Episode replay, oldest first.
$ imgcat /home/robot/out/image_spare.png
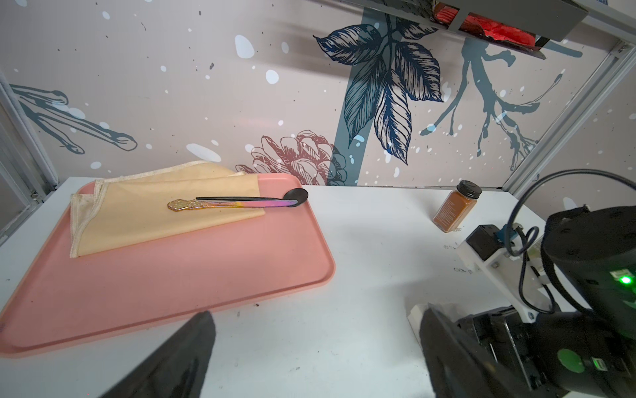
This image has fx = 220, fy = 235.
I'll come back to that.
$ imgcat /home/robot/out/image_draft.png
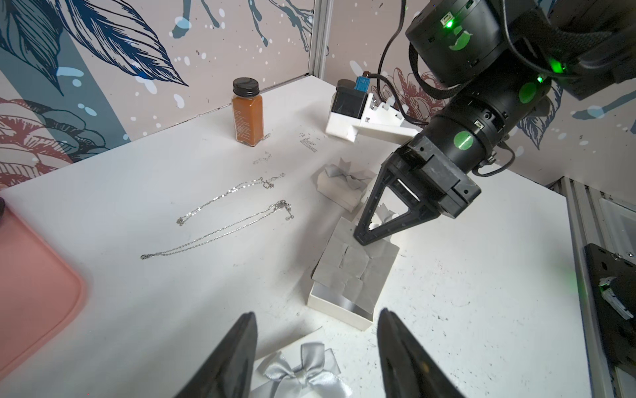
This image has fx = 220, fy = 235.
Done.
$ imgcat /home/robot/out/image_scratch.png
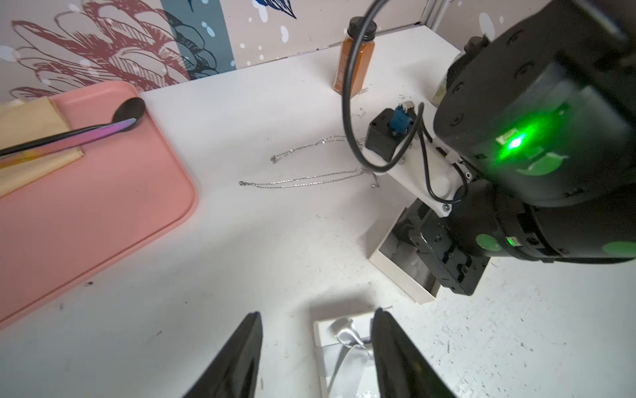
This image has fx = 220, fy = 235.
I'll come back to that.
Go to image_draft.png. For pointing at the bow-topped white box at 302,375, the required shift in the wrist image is down.
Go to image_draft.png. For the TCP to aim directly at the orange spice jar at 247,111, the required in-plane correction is 0.119 m left and 0.033 m up.
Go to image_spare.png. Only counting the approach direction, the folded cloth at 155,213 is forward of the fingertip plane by 0.250 m.
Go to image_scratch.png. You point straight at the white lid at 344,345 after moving 0.023 m right and 0.099 m down.
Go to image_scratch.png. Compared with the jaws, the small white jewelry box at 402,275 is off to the right.
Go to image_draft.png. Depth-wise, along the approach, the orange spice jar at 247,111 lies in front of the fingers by 0.343 m.
